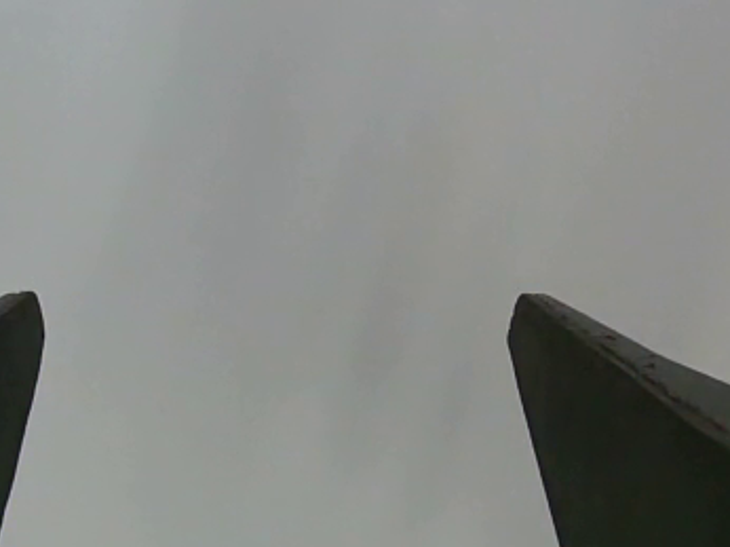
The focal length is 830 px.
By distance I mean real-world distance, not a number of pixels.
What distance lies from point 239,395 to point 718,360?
0.830 feet

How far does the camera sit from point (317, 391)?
18.15 inches

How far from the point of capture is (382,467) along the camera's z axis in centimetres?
45.1

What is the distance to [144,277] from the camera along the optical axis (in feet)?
1.58

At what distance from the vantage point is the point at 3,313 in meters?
0.13

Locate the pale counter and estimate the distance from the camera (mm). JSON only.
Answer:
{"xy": [292, 22], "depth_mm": 502}

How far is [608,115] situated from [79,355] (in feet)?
1.10

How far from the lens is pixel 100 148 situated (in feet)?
1.64

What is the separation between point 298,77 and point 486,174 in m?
0.13

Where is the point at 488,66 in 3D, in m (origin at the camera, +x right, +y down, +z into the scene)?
(0.071, -0.121, 0.485)

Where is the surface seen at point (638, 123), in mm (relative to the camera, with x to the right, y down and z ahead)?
(151, -84, 471)

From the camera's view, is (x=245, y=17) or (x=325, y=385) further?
(x=245, y=17)

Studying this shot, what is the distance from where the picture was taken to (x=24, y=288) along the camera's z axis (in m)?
0.49

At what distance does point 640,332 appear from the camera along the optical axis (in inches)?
17.79

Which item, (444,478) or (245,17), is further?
(245,17)

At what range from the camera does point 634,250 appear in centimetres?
45.9

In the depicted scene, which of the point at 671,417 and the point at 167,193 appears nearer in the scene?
the point at 671,417

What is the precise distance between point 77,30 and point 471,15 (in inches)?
9.96
